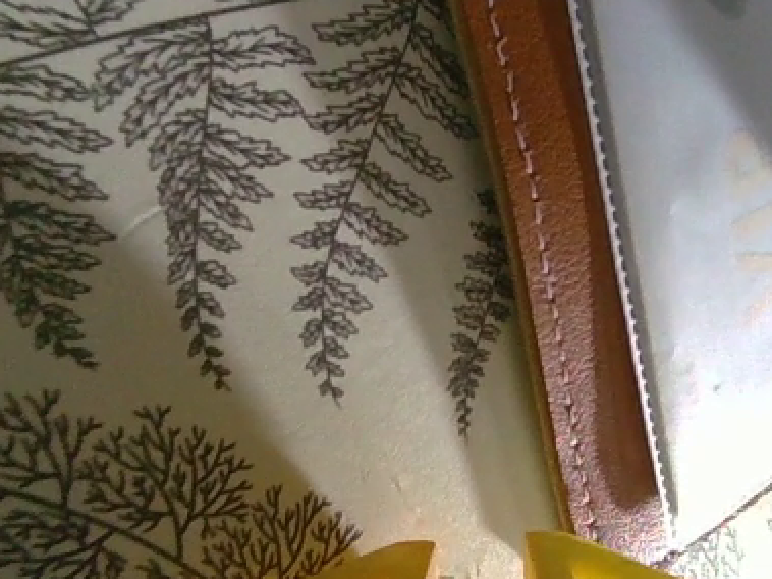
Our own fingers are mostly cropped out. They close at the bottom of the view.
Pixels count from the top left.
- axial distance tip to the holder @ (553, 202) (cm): 1.6
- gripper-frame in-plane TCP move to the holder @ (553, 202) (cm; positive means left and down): (-0.8, -4.1)
